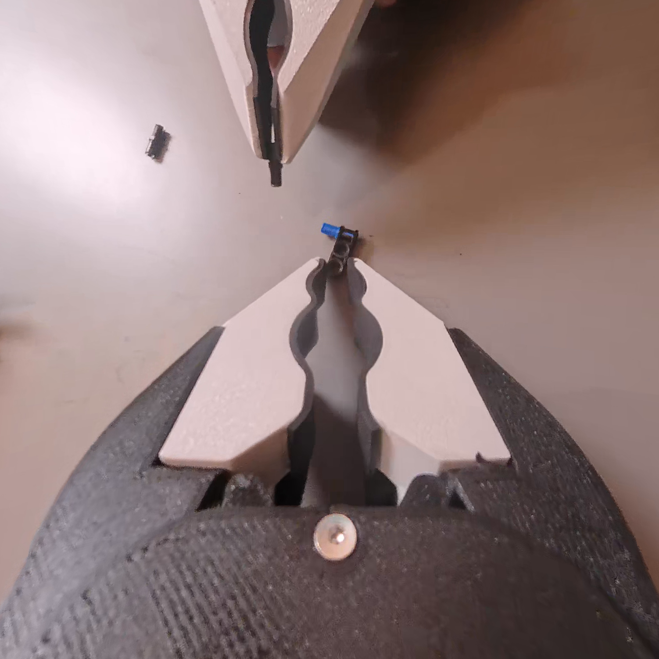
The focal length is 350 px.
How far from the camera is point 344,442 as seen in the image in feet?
0.482

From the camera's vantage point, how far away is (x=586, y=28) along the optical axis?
156 mm

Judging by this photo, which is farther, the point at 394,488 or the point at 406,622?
the point at 394,488

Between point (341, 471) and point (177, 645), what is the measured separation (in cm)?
10.5

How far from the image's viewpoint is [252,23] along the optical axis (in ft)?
0.339

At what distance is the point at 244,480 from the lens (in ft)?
0.209

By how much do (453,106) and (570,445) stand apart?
15.8 centimetres

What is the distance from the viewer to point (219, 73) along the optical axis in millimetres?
170

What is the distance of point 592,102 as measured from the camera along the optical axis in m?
0.152

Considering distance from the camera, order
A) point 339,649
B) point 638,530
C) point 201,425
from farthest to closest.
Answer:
point 638,530, point 201,425, point 339,649

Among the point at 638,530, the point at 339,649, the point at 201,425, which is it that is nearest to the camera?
the point at 339,649

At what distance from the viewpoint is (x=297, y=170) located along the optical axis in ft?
0.529

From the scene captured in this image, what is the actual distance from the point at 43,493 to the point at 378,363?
0.157 metres

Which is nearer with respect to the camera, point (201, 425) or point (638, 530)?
point (201, 425)

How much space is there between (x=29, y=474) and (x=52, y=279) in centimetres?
8.4

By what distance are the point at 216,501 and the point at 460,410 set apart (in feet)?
0.162

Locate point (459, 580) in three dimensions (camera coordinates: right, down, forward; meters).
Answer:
(0.017, 0.032, 0.049)

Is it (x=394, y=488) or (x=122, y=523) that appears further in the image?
(x=394, y=488)

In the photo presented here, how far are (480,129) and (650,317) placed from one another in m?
0.109

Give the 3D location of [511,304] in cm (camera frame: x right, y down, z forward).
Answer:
(7.7, -1.2, 14.7)

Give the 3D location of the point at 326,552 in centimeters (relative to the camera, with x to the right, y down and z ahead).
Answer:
(0.0, 3.1, 5.4)

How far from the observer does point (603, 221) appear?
0.146m

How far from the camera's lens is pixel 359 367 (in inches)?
5.89
